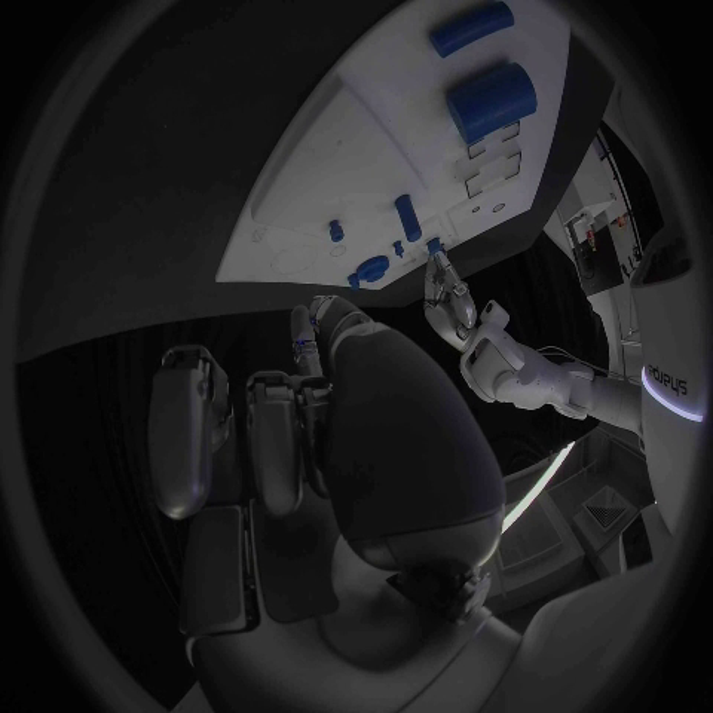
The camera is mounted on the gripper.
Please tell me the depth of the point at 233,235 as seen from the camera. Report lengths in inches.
The camera is 6.1 inches from the point at 233,235.
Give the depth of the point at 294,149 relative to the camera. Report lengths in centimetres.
It's 9.5 centimetres away.
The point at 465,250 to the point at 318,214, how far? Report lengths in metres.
Around 0.418 metres, point to point.
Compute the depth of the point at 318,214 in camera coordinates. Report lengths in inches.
That's 6.3 inches.
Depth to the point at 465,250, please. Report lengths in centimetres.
The depth is 41.9 centimetres.
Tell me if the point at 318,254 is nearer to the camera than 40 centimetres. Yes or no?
yes
